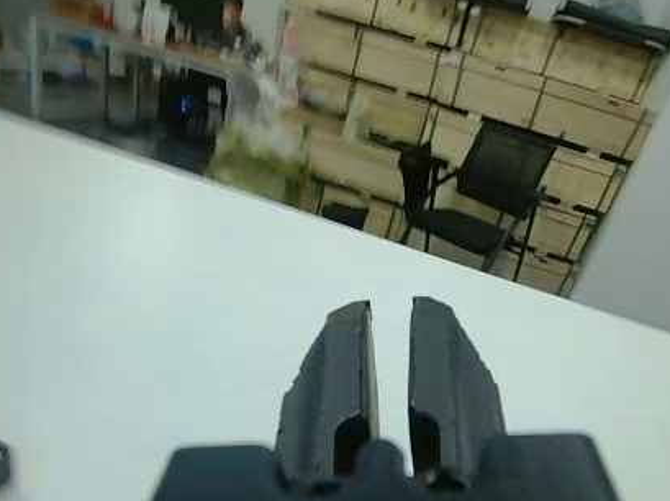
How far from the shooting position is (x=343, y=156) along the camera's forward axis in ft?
9.14

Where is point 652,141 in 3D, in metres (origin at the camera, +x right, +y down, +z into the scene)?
(1.382, -0.481, 2.075)

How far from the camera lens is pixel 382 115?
283.1 cm

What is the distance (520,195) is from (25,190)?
7.003 feet

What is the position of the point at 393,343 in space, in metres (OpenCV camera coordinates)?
(0.051, 0.081, 0.420)

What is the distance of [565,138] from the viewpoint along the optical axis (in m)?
2.42

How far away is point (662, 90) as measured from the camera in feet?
7.16

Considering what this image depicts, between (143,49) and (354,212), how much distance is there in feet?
5.71

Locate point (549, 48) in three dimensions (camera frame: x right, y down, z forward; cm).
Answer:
(110.6, -103.5, 258.6)

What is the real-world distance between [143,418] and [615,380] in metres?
0.42

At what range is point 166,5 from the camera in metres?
3.71

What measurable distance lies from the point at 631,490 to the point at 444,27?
277.5 cm

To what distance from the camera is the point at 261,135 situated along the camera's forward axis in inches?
104.90

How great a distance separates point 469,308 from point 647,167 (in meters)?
2.02

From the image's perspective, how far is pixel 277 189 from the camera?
253.3 centimetres

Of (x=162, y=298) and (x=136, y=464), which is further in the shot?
(x=162, y=298)

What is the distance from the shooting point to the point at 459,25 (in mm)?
2683

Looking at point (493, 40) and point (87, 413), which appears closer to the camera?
point (87, 413)

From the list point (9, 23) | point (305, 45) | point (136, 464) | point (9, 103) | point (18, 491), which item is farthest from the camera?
point (9, 23)

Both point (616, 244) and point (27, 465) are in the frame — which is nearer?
point (27, 465)

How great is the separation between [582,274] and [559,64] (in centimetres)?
110.7

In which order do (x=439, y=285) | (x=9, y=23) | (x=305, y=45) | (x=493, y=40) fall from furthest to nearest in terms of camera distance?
(x=9, y=23)
(x=305, y=45)
(x=493, y=40)
(x=439, y=285)

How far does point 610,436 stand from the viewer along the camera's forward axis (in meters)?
0.35
